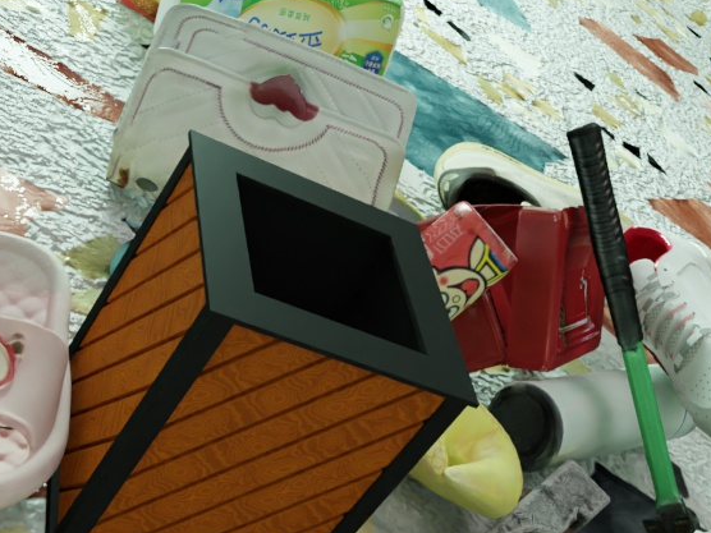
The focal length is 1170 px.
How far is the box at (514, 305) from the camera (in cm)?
91.3
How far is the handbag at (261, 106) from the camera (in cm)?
84.5
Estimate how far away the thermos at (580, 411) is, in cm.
91.3
